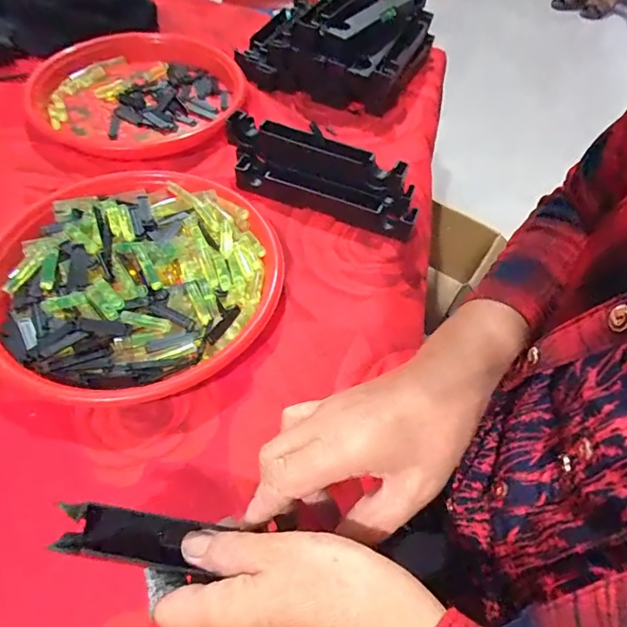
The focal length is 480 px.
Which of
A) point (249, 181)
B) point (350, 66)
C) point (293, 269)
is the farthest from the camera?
point (350, 66)

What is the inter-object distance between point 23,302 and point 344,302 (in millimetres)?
276

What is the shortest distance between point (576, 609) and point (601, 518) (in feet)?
0.18

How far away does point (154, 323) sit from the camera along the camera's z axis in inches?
15.59

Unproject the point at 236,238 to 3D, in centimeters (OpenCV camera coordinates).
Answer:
(-7.2, -7.0, 44.5)

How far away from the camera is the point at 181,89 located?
1.990 feet

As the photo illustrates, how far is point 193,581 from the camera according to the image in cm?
24.1

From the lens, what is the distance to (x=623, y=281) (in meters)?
0.22

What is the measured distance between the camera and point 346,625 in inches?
7.79

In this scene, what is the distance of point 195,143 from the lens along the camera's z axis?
0.55m

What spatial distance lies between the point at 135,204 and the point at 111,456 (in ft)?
0.81

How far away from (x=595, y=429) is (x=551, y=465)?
5.8cm

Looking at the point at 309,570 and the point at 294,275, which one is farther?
the point at 294,275

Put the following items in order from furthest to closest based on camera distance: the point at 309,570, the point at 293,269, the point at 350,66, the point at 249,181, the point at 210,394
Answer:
the point at 350,66
the point at 249,181
the point at 293,269
the point at 210,394
the point at 309,570

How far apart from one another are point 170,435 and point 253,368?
0.08m

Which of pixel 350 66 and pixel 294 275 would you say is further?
pixel 350 66

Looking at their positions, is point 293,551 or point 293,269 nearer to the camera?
point 293,551

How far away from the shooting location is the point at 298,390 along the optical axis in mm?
386

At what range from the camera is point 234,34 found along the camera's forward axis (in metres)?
0.86

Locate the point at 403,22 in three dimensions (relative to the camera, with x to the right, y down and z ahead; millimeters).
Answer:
(122, -397, 648)

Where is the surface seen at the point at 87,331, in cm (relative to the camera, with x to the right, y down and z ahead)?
(-18.3, 1.5, 38.5)

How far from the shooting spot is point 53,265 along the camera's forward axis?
0.42 m

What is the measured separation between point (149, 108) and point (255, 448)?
444mm
